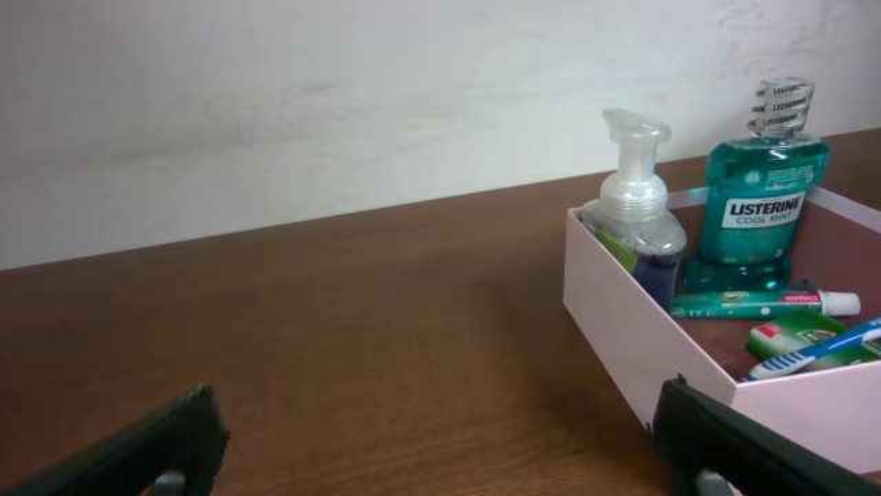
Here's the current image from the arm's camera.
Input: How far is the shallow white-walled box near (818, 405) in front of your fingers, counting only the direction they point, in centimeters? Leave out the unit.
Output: 7.8
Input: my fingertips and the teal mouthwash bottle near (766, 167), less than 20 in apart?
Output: yes
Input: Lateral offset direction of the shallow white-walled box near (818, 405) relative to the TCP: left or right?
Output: right
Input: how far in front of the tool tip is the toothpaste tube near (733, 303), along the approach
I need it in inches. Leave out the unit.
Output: 8.8
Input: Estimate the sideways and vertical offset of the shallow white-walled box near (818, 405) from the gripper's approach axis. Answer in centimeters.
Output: right 17.1, down 7.9
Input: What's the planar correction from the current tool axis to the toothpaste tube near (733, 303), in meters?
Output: right 0.229, down 0.120
